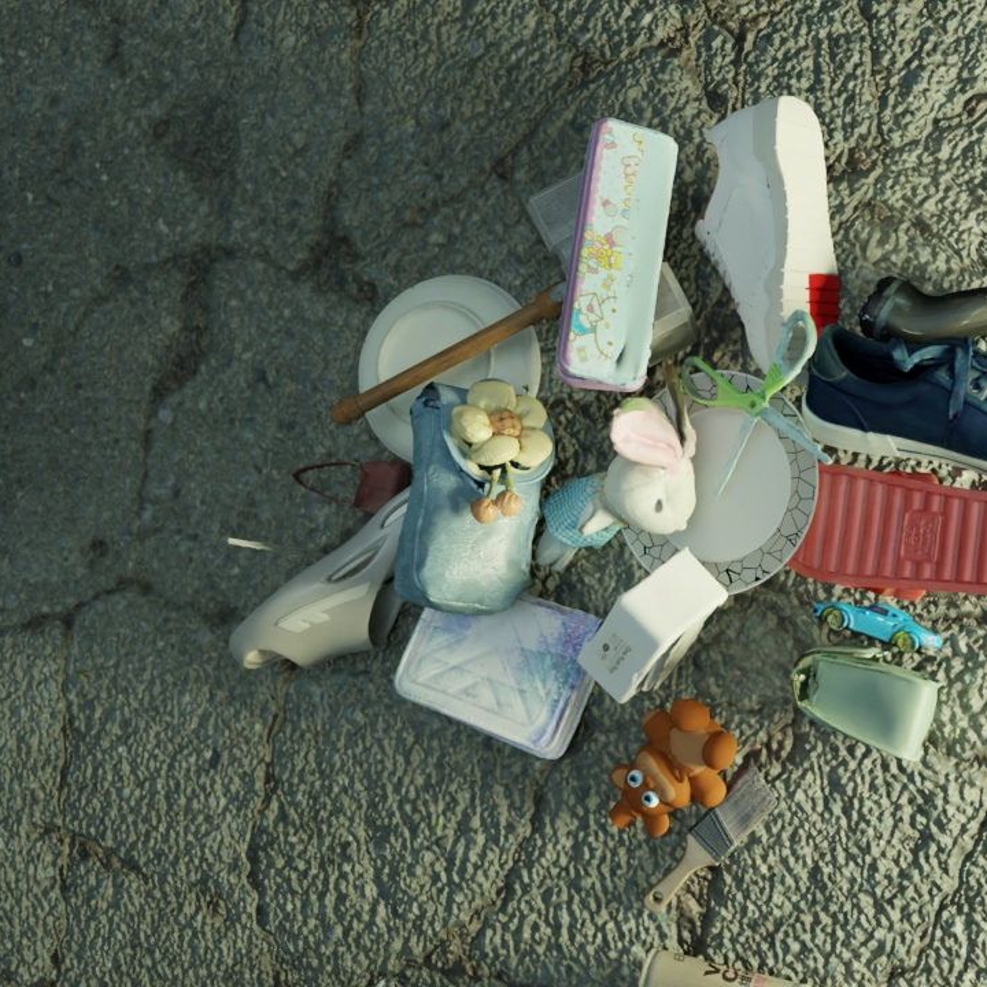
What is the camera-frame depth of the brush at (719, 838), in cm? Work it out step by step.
Opposite edges: (765, 781), (646, 908)
Actual span parallel to the image plane ≈ 14.4 cm
Apparent span = √((765 - 646)² + (908 - 781)²) = 174 px
Focal length ≈ 1260 px
Distance = focal length × actual span / apparent span = 1260 × 14.4 / 174 = 104.3 cm
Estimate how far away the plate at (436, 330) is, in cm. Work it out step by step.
Opposite edges: (367, 421), (537, 334)
Actual span parallel to the image plane ≈ 17.4 cm
Apparent span = √((537 - 367)² + (421 - 334)²) = 191 px
Distance = focal length × actual span / apparent span = 1260 × 17.4 / 191 = 114.8 cm
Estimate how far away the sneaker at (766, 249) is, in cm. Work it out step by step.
Opposite edges: (737, 110), (766, 366)
Actual span parallel to the image plane ≈ 21.7 cm
Apparent span = √((766 - 737)² + (366 - 110)²) = 258 px
Distance = focal length × actual span / apparent span = 1260 × 21.7 / 258 = 106.0 cm
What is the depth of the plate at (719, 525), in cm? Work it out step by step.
Opposite edges: (736, 410), (647, 570)
Actual span parallel to the image plane ≈ 15.4 cm
Apparent span = √((736 - 647)² + (570 - 410)²) = 183 px
Distance = focal length × actual span / apparent span = 1260 × 15.4 / 183 = 106.0 cm
